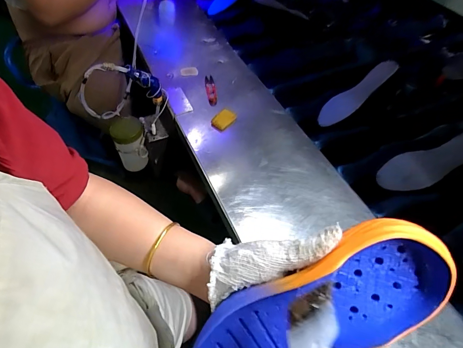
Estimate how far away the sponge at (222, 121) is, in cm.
68.5
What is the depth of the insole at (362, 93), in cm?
75.5
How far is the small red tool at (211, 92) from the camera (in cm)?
75.9
